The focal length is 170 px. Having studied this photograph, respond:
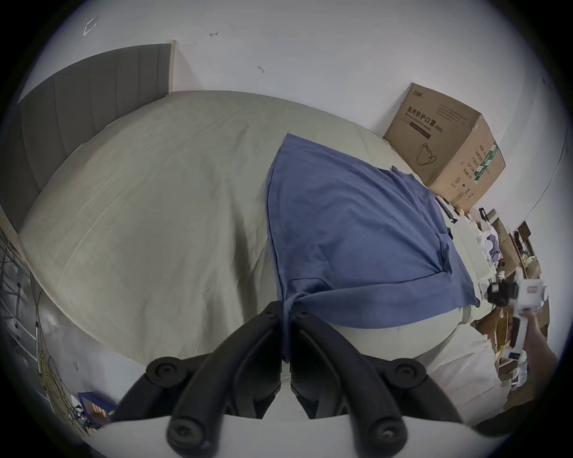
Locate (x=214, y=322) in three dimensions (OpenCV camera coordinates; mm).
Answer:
(-73, 94, 146)

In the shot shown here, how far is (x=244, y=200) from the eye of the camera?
0.829ft

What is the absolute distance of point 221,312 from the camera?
154mm

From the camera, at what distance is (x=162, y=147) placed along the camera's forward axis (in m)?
0.29

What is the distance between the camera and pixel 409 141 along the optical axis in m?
0.74

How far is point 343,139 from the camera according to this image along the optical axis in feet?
1.89

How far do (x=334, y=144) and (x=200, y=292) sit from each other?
21.72 inches

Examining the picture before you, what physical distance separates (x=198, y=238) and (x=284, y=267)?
0.372 feet

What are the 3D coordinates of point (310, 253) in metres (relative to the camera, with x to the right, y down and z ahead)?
(0.031, 0.030, 0.217)

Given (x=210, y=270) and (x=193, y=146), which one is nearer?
(x=210, y=270)

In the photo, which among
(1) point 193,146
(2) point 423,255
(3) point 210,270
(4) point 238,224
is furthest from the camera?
(1) point 193,146

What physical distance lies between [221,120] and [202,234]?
0.42 m

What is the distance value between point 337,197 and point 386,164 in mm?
458

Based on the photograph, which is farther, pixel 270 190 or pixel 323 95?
pixel 323 95

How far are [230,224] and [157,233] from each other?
10.2 centimetres

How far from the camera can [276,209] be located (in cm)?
25.3

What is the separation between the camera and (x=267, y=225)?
0.23m

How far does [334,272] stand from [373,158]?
532mm

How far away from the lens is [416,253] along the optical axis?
0.27 m

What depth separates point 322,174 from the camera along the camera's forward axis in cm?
33.6

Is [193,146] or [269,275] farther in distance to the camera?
[193,146]

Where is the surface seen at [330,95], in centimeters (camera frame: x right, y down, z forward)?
(27.1, -83.3, 81.1)

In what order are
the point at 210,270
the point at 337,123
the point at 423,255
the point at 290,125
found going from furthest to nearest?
the point at 337,123 → the point at 290,125 → the point at 423,255 → the point at 210,270
